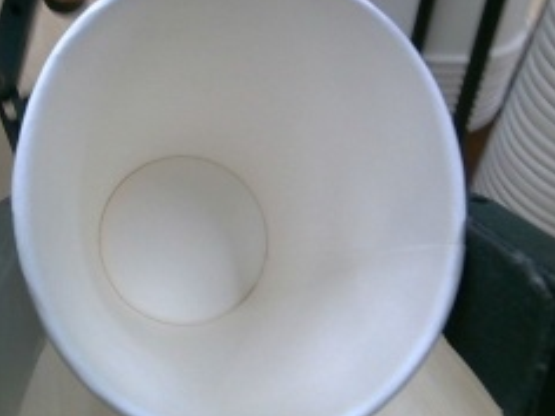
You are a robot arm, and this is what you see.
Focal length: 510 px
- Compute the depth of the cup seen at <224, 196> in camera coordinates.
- ~14 cm
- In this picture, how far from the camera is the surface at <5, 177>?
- ~26 cm
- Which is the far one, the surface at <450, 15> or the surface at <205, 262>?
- the surface at <450, 15>
